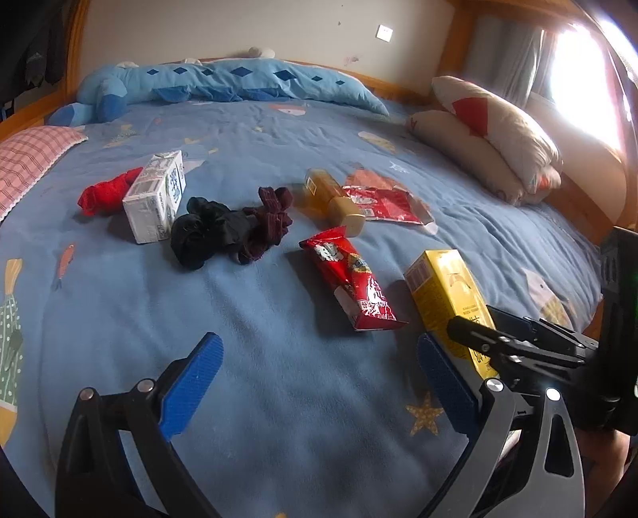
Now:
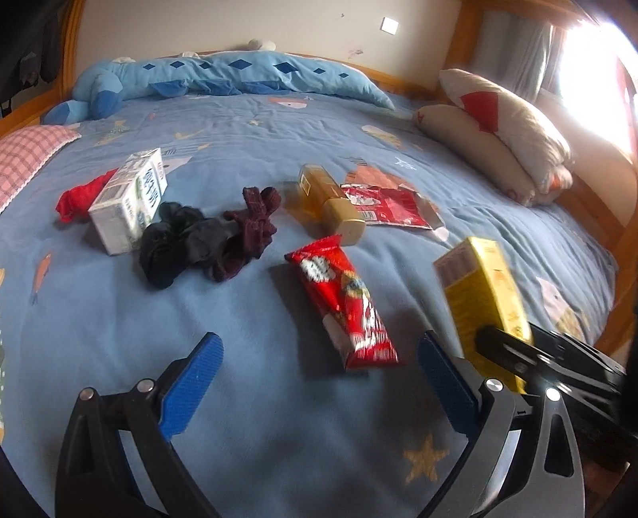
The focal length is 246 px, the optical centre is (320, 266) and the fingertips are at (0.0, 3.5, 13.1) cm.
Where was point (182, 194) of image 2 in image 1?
[201, 193]
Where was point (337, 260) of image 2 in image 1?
[343, 246]
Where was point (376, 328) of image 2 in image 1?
[378, 297]
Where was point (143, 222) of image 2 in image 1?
[170, 215]
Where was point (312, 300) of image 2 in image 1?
[324, 276]
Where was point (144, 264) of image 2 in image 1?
[177, 249]
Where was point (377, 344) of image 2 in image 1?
[380, 310]
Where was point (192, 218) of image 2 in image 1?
[219, 211]
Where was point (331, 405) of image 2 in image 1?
[343, 362]
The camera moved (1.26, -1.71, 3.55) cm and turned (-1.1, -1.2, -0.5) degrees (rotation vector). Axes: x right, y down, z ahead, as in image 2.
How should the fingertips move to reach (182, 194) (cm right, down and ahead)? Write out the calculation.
Same point in image 1: (201, 193)
Lens distortion: too large to triangulate
Depth by eye ≈ 23.4 cm
Right of the camera ≈ -15.4 cm
Down from the camera ≈ -8.0 cm
Offset = (right, down, depth) − fingertips = (-15.4, -8.0, 23.4) − (0.0, 3.5, 13.1) = (-15.4, -11.5, 10.3) cm
Would closing now pinch that exact spot? no
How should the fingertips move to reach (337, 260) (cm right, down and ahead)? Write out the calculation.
Same point in image 1: (343, 246)
Lens distortion: small
Without the rotation = (343, 246) rotated by (1.1, 1.2, 0.5) degrees = (348, 241)
Shift in y = 241 − 260 = -19 px
Pixels from centre = 241 − 266 = -25 px
Depth = (focal length × move down − pixels from centre × move ahead) ÷ shift = (246 × (-1.71) − (-25) × 3.55) ÷ (-19) = (-420.66 − (-88.75)) ÷ (-19) = -331.91 ÷ (-19) = 17.5 cm
Right of the camera = (x − centre x) × depth ÷ focal length = (337 − 320) × 17.5 ÷ 246 = 1.2 cm
Down from the camera = (y − centre y) × depth ÷ focal length = (260 − 266) × 17.5 ÷ 246 = -0.4 cm
Offset = (right, down, depth) − fingertips = (1.2, -0.4, 17.5) − (0.0, 3.5, 13.1) = (1.2, -3.9, 4.4) cm
Would closing now pinch that exact spot? no
